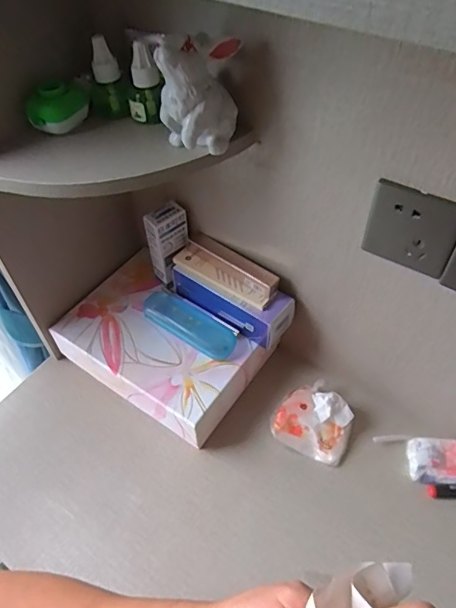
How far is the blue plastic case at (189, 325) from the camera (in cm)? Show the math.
Opposite edges: (148, 296), (233, 351)
Real size ≈ 14.3 cm
Apparent size = √((233 − 148)² + (351 − 296)²) = 101 px
Focal length ≈ 460 px
Distance = focal length × real size / apparent size = 460 × 14.3 / 101 = 65.1 cm
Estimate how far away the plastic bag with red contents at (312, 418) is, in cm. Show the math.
Opposite edges: (274, 412), (346, 450)
Real size ≈ 11.1 cm
Apparent size = √((346 − 274)² + (450 − 412)²) = 81 px
Distance = focal length × real size / apparent size = 460 × 11.1 / 81 = 63.0 cm
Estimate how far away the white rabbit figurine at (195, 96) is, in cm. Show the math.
Opposite edges: (187, 38), (199, 145)
Real size ≈ 10.0 cm
Apparent size = √((199 − 187)² + (145 − 38)²) = 108 px
Distance = focal length × real size / apparent size = 460 × 10.0 / 108 = 42.6 cm
